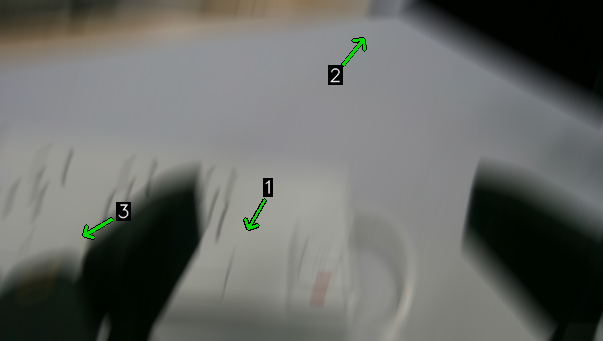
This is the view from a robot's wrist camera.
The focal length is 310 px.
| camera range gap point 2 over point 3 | 257 mm. |
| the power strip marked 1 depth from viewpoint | 161 mm. |
